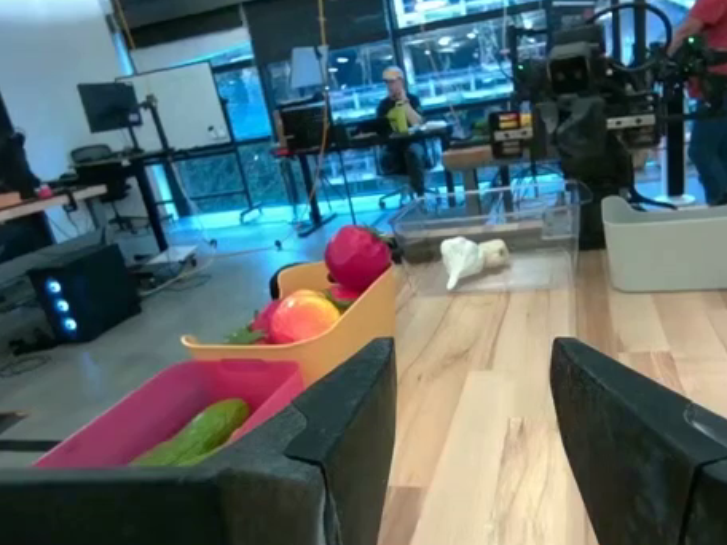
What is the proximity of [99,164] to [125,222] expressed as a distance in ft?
1.920

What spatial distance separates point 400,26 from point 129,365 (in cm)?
296.4

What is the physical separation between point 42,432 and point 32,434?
0.058 meters

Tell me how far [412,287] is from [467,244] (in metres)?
0.095

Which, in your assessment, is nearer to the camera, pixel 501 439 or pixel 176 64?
pixel 501 439

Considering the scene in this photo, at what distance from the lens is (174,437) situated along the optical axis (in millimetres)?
396

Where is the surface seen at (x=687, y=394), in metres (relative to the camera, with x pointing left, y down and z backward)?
(-0.245, 0.092, -0.361)

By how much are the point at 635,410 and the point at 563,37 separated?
612 mm

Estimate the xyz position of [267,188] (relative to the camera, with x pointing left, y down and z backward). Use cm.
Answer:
(82.5, -73.2, -465.8)

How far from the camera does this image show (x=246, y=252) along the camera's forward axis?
4768 mm

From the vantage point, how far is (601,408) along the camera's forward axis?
0.251ft

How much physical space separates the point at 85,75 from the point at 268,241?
1990mm

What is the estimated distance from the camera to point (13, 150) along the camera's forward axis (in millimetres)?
3097

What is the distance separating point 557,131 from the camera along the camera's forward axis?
0.491 meters

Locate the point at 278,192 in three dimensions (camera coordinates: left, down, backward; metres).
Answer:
(0.727, -0.703, -4.638)

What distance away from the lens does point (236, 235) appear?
4993 millimetres

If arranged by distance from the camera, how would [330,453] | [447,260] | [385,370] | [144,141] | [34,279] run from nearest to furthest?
[330,453]
[385,370]
[447,260]
[34,279]
[144,141]

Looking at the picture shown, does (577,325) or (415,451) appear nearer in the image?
(415,451)

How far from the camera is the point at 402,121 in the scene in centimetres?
384.9

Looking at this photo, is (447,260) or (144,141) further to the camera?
(144,141)

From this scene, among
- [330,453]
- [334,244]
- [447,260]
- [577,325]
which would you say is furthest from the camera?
[447,260]

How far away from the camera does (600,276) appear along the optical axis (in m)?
0.600

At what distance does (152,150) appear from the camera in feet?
14.964
